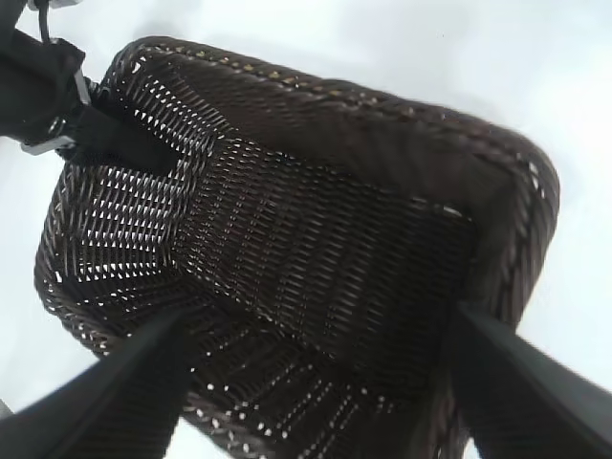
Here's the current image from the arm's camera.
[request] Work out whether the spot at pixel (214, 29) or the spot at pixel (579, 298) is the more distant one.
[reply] the spot at pixel (214, 29)
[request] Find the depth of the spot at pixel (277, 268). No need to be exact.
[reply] 366 millimetres
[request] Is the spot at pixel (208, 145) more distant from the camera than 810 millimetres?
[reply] nope
